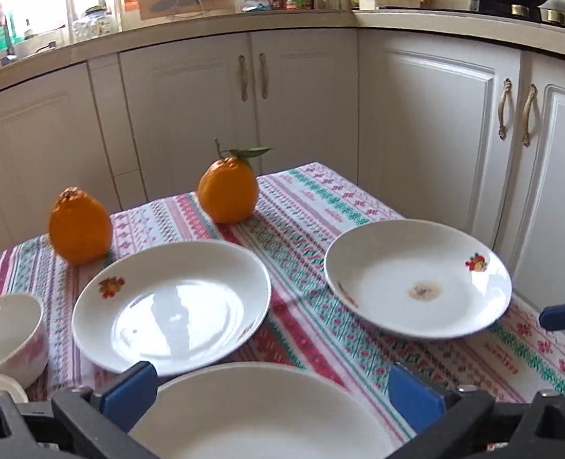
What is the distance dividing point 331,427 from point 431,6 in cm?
163.1

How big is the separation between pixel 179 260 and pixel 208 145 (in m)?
0.794

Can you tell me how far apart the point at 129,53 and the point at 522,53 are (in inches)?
36.97

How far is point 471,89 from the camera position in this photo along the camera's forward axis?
2.604ft

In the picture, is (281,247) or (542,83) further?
(542,83)

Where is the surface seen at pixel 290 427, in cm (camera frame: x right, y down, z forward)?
(0.6, 12.7, 22.4)

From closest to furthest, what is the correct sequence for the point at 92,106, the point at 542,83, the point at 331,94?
the point at 542,83
the point at 92,106
the point at 331,94

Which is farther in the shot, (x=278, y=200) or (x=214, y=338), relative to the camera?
(x=278, y=200)

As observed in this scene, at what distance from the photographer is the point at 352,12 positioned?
104.3cm

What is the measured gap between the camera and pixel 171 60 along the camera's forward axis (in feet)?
3.125

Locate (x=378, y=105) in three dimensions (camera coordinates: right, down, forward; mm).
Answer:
(305, -405, 1166)

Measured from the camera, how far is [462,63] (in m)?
0.793

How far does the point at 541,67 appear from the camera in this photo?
1.993ft

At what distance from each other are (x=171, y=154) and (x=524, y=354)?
1019 millimetres

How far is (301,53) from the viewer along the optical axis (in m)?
1.092

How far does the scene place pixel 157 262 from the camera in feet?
1.239

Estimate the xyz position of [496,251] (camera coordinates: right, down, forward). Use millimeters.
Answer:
(542, 41, 862)

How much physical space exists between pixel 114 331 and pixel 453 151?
90.0 centimetres

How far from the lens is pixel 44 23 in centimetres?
111.1

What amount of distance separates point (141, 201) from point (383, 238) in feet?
2.886

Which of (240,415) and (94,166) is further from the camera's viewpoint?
(94,166)

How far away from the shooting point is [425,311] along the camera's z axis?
1.047ft

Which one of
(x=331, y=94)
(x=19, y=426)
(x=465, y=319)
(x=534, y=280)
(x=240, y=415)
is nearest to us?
(x=19, y=426)
